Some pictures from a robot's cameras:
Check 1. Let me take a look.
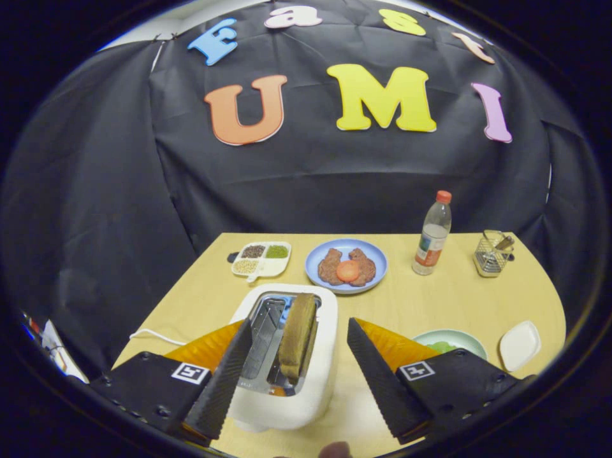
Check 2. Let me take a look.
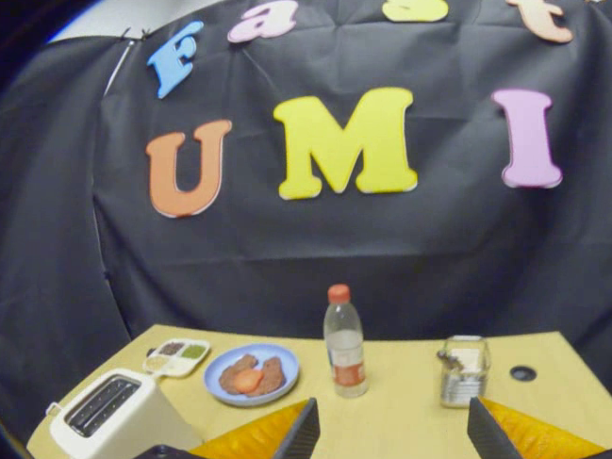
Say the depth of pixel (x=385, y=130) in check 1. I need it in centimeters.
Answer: 59.5 cm.
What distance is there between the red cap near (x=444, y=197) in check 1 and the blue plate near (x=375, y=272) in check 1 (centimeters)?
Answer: ~26.1 cm
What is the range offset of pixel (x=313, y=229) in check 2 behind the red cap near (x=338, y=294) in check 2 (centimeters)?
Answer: Estimated 36.1 cm.
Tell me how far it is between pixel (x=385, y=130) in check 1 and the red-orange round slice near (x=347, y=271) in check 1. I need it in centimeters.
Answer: 54.8 cm or so.
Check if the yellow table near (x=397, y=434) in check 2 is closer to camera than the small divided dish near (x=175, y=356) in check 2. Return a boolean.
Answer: true
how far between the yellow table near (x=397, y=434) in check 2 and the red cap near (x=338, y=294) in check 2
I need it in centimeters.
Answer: ~27.3 cm
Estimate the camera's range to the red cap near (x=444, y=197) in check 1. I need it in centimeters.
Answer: Looks like 35.3 cm.
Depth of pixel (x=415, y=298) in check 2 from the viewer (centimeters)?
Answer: Estimated at 73.7 cm.
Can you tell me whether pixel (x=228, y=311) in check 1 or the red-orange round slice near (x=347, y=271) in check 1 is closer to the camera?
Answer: I'd say pixel (x=228, y=311) in check 1.
